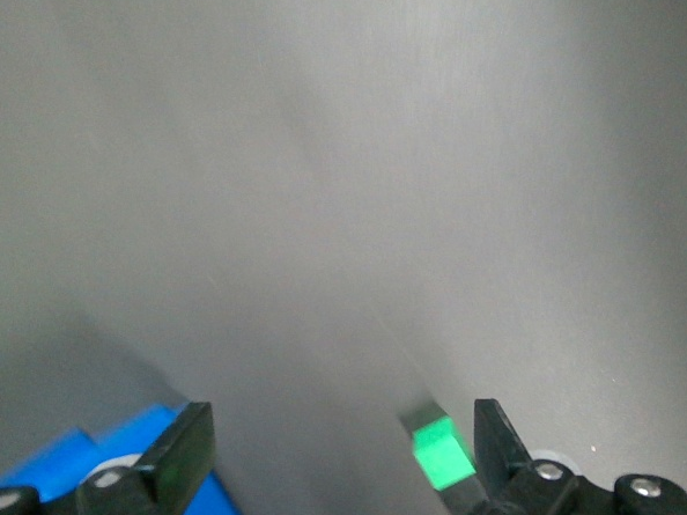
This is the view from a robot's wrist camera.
in-plane offset from the gripper axis to the green cube at (x=443, y=456): 0.063 meters to the right, 0.101 meters down
the bin at (x=47, y=471) left-right offset from the fingertips: 0.207 meters to the left
range to the green cube at (x=443, y=456): 0.338 meters
the bin at (x=47, y=471) range from camera: 0.297 meters
the bin at (x=47, y=471) vertical alignment error from the gripper axis, hand camera: 0.090 meters down
